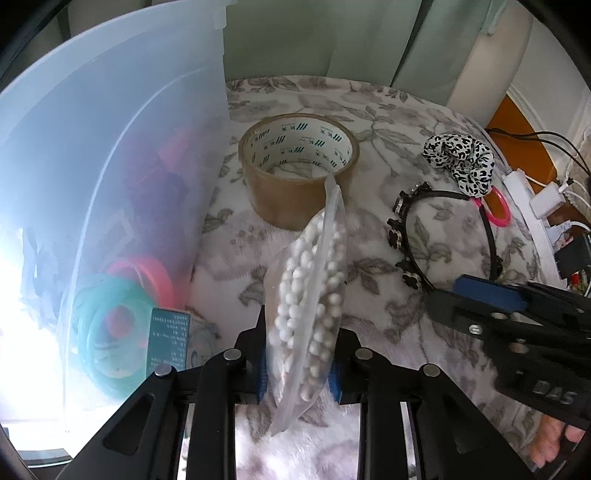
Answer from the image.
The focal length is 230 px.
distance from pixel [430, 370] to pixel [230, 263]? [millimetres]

144

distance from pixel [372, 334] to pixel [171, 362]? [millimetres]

125

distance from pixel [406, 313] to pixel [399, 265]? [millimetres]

37

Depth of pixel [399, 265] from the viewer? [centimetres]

16

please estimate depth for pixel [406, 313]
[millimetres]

146

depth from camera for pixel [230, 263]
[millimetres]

163

